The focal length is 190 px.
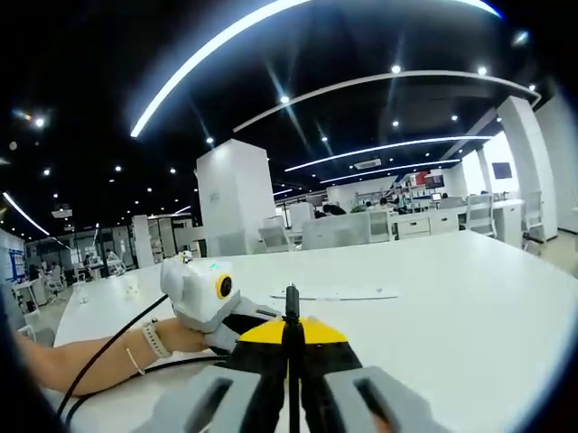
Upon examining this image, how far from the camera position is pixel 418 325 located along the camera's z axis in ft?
0.663

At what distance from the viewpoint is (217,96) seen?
209.7 cm

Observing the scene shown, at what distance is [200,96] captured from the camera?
6.552 ft

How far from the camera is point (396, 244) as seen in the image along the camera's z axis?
0.765 metres

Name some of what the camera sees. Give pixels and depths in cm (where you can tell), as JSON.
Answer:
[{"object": "black cord", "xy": [106, 345]}, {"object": "wristband", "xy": [155, 340], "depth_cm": 15.8}]

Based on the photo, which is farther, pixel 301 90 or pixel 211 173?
pixel 211 173

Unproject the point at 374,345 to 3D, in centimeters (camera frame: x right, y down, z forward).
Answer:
(10.7, 14.8, 19.6)

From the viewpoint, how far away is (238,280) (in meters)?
0.654

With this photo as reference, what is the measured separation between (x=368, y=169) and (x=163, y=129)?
16.233 feet

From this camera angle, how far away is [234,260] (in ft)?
3.741

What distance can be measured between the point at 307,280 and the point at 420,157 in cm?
596.4

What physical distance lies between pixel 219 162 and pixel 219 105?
100.3 cm

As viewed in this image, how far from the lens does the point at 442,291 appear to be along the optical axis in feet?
0.851

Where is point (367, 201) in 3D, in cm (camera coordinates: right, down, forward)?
(207.6, -79.2, 489.6)

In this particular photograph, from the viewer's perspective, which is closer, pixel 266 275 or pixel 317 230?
pixel 266 275

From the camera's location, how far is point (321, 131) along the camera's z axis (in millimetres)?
3720

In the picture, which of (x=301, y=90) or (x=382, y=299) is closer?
(x=382, y=299)

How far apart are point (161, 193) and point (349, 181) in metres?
5.848
